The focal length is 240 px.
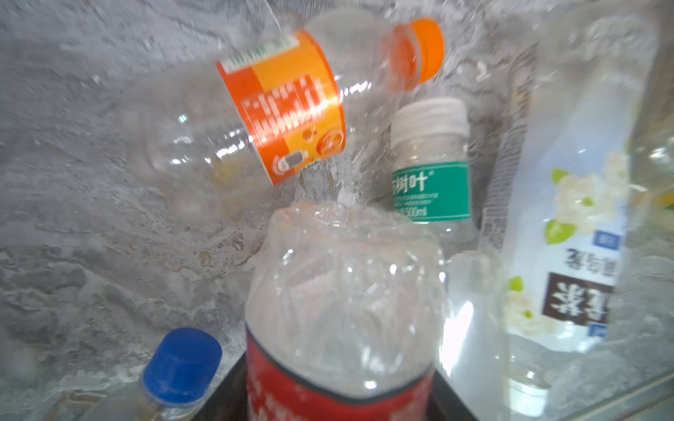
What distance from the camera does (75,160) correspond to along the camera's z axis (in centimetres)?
13.5

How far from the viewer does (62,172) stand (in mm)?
134

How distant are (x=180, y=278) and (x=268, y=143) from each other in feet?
0.33

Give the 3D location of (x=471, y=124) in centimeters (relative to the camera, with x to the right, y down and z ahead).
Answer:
(10.5, -6.5, 17.5)

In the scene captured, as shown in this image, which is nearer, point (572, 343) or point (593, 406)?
point (572, 343)

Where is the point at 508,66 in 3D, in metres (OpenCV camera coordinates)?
(0.135, -0.108, 0.179)

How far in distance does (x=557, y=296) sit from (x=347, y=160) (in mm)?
133

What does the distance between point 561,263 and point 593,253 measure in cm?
1.5

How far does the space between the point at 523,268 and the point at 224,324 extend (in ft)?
0.58

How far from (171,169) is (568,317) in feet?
0.64

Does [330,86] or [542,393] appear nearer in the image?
[330,86]

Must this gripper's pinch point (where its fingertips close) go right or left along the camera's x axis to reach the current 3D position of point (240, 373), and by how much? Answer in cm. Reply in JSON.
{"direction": "left", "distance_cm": 2.7}

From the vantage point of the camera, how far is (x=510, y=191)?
0.455ft

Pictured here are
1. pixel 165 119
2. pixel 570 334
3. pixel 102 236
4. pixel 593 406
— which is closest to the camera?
pixel 165 119

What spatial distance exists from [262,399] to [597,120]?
188 mm

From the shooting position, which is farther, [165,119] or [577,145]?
[577,145]

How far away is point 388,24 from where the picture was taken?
165mm

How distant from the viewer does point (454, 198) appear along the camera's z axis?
0.12 metres

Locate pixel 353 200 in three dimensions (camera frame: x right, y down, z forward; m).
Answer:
(0.016, -0.011, 0.161)

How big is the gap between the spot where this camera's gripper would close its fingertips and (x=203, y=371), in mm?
66

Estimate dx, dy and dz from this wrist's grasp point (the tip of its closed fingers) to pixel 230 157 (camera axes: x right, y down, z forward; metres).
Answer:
(-0.042, -0.075, 0.007)

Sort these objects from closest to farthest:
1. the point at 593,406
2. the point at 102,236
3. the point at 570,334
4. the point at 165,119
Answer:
1. the point at 165,119
2. the point at 570,334
3. the point at 102,236
4. the point at 593,406

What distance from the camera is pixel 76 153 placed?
0.14m

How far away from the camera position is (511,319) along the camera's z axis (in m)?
0.13

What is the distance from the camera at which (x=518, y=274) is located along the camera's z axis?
12.8 centimetres

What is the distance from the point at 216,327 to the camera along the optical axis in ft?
0.48

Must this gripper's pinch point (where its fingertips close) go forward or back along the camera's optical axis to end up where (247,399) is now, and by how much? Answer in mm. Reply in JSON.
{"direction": "back", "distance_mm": 26}
